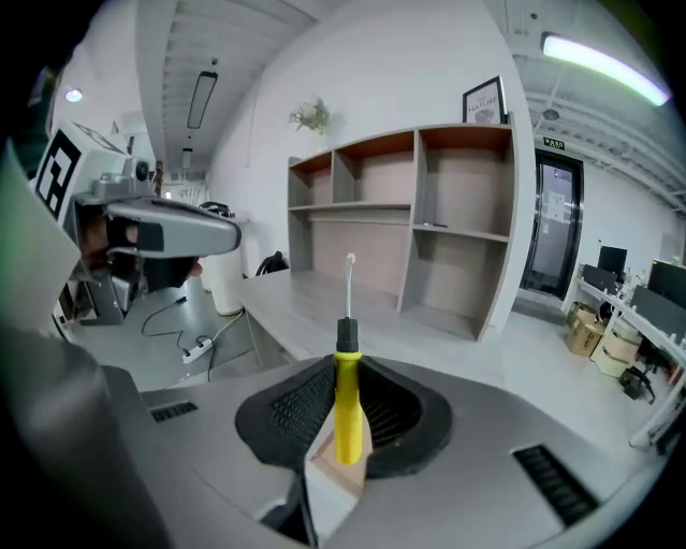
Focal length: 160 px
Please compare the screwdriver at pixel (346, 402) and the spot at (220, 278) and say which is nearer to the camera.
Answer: the screwdriver at pixel (346, 402)
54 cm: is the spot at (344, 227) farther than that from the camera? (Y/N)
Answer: Y
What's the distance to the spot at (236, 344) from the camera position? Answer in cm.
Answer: 86.9 cm
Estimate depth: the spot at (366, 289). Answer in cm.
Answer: 70.4 cm
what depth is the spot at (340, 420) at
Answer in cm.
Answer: 9.9 cm
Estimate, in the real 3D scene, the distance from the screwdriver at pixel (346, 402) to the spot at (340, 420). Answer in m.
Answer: 0.019 m
